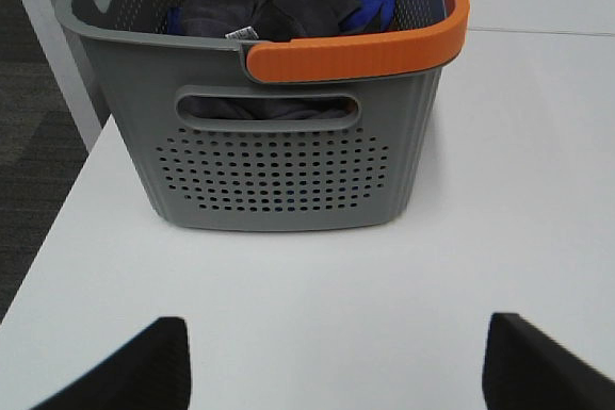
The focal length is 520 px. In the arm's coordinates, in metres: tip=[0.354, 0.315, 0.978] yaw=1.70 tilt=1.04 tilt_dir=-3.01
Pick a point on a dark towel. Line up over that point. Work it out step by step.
Dark towel: pixel (269, 7)
Where the gripper would land: below the image
Offset right in the image ~ -0.060 m
Offset up in the image ~ 0.409 m
Image right, in the arm's axes = (cos(yaw), sin(yaw)) = (cos(1.70), sin(1.70)) = (-0.129, 0.992)
Image up, in the arm's axes = (-sin(yaw), cos(yaw)) = (-0.992, -0.129)
Move = offset right * image right + offset up * image up = -0.060 * (-0.129, 0.992) + 0.409 * (-0.992, -0.129) = (-0.398, -0.112) m
Goal = tip + move = (0.354, 0.315) + (-0.398, -0.112) = (-0.044, 0.203) m
Length of the move = sqrt((-0.398)**2 + (-0.112)**2) = 0.413 m
Already lined up (within 0.02 m)? 0.413 >= 0.02, so no
